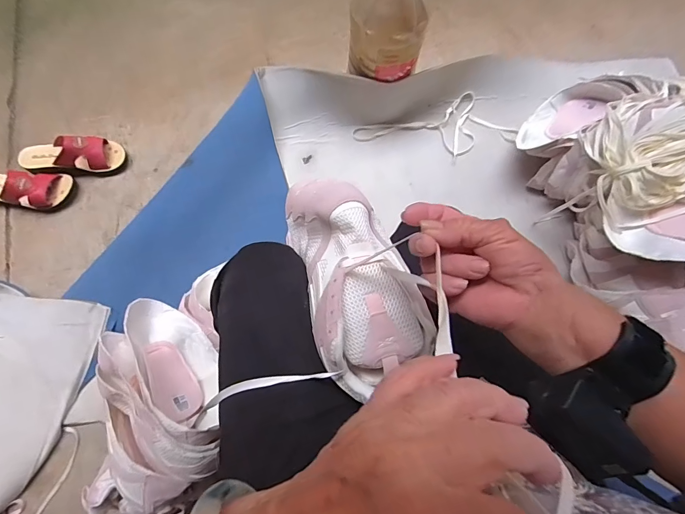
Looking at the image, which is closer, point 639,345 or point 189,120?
point 639,345

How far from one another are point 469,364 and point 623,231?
1.511 ft

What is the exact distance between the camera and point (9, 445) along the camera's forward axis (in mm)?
675

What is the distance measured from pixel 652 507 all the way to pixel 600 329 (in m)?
0.101

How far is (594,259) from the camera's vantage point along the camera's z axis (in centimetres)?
73.8

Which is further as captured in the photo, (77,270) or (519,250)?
(77,270)

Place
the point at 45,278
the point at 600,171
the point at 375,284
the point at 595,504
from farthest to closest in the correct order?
1. the point at 45,278
2. the point at 600,171
3. the point at 375,284
4. the point at 595,504

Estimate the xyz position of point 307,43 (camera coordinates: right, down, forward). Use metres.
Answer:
(-0.093, -0.555, 0.983)

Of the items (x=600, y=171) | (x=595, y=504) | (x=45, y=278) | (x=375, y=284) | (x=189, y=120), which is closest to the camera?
(x=595, y=504)

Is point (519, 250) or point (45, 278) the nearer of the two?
point (519, 250)

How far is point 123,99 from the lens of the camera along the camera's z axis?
921mm

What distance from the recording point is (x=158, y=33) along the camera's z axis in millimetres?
966

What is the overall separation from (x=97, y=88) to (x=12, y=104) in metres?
0.210

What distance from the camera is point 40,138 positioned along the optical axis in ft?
2.889

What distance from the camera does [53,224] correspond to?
2.679 ft

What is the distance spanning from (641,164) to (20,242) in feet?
4.011

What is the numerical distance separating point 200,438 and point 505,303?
428 mm

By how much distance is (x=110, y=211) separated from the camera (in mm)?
833

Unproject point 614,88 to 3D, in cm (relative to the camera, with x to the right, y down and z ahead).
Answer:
(51.7, -32.0, 75.4)

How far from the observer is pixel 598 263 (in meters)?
0.736

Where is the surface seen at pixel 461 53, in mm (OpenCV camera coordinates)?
(310, -533, 1014)

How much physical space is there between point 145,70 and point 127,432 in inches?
33.33

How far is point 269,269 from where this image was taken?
0.396 meters
